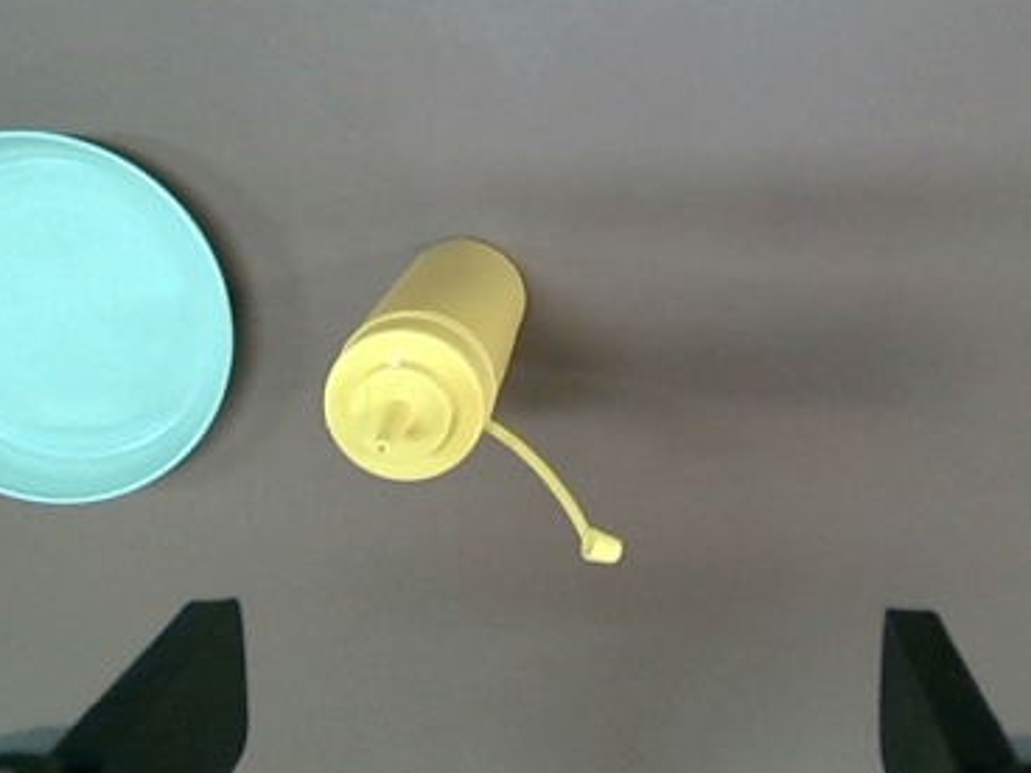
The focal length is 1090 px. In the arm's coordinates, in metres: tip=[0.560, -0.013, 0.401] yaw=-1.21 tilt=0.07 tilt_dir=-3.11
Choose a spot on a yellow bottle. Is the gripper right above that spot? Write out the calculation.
Yellow bottle: at (418, 373)
Going straight down, the gripper lands at: (633, 212)
Gap right in the picture ≈ -0.077 m
Gap up in the picture ≈ -0.034 m
Picture right, in the arm's axes = (cos(yaw), sin(yaw)) = (cos(-1.21), sin(-1.21)) = (0.353, -0.936)
Picture up, in the arm's axes = (-sin(yaw), cos(yaw)) = (0.936, 0.353)
Move = gap right × picture right + gap up × picture up = -0.077 × (0.353, -0.936) + (-0.034) × (0.936, 0.353) = (-0.059, 0.060) m
Target = tip + move = (0.560, -0.013) + (-0.059, 0.060) = (0.501, 0.047) m
Length of the move = √((-0.059)² + 0.060²) = 0.084 m
Lined up (within 0.02 m)? 0.084 ≥ 0.02, so no
